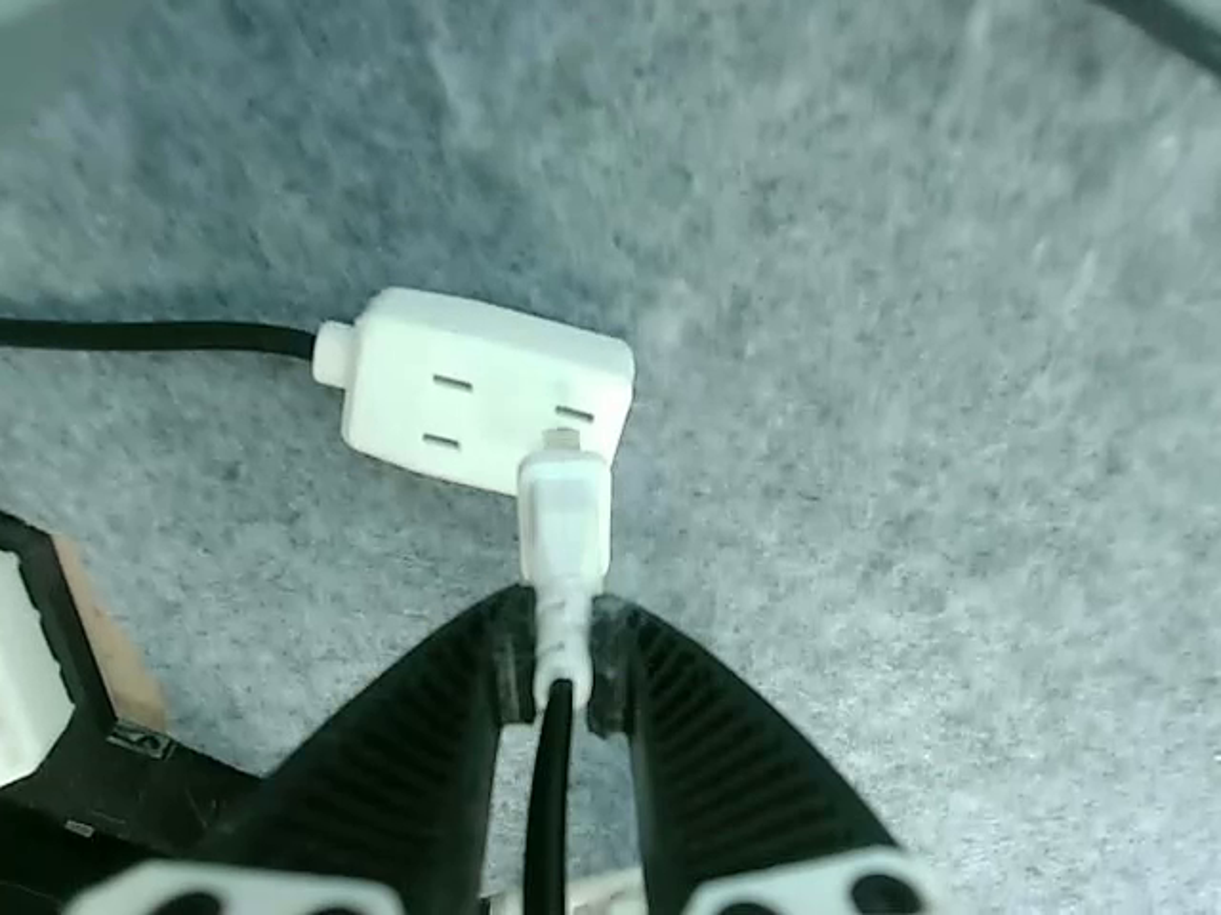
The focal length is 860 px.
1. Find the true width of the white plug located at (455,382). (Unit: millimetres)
Roughly 33 millimetres.
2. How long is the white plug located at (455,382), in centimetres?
It comes to about 5.7 centimetres.
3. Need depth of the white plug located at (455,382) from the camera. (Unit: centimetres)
That's 14.8 centimetres.
